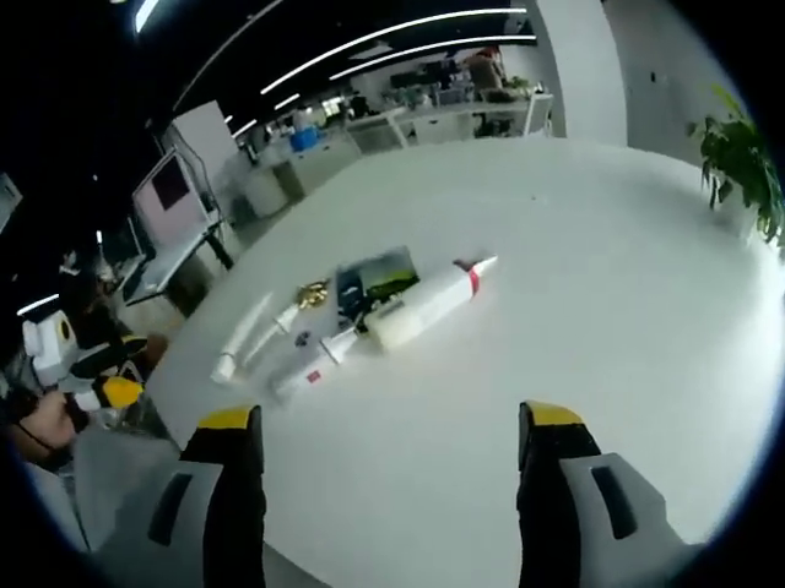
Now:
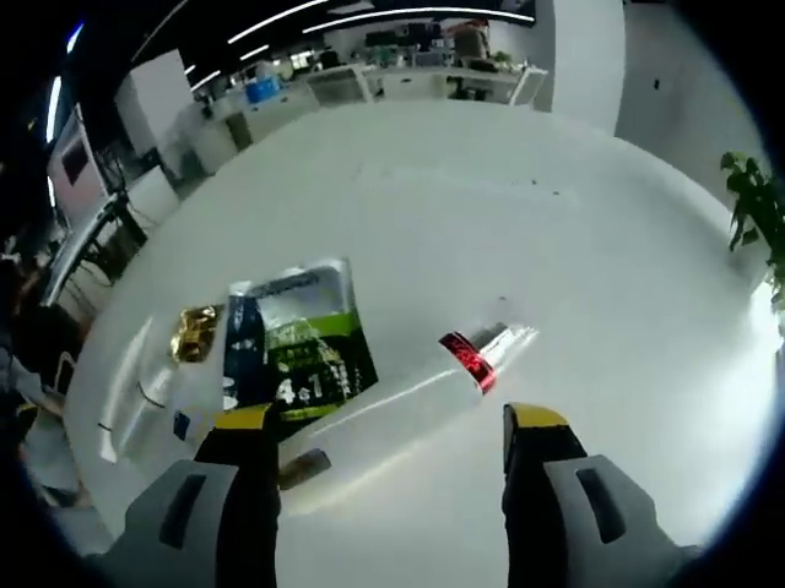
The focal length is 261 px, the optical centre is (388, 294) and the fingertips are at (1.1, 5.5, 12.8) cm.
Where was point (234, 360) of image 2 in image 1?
[344, 299]
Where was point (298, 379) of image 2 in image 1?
[384, 298]
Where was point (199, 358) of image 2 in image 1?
[318, 303]
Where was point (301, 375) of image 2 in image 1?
[385, 296]
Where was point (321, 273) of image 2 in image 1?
[391, 255]
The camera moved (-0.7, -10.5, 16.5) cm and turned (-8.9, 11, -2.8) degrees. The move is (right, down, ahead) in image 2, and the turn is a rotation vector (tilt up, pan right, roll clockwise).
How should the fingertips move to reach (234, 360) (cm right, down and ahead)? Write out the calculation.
Same point in image 1: (344, 299)
Lens distortion: too large to triangulate
Depth by eye ≈ 17.2 cm
Right of the camera ≈ -11.9 cm
Down from the camera ≈ 5.1 cm
From the fingertips = (right, down, depth) − fingertips = (-11.9, 5.1, 17.2) − (1.1, 5.5, 12.8) = (-13.0, -0.4, 4.4) cm
Would the fingertips close on that exact spot? no
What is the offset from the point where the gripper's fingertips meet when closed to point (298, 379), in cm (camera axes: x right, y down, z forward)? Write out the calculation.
Same point in image 1: (384, 298)
Lens distortion: small
With the camera's turn undone = (384, 298) rotated by (8.9, -11, 2.8) degrees = (334, 255)
Shift in y = 255 − 379 = -124 px
Pixels from centre = 255 − 294 = -39 px
Depth = (focal length × move down − pixels from centre × move ahead) / shift = (261 × (-10.5) − (-39) × 16.5) / (-124) = (-2740.5 − (-643.5)) / (-124) = -2097 / (-124) = 16.9 cm
Right of the camera ≈ -6.3 cm
Down from the camera ≈ 6.0 cm
From the fingertips = (right, down, depth) − fingertips = (-6.3, 6.0, 16.9) − (1.1, 5.5, 12.8) = (-7.4, 0.5, 4.1) cm
Would the fingertips close on that exact spot? no
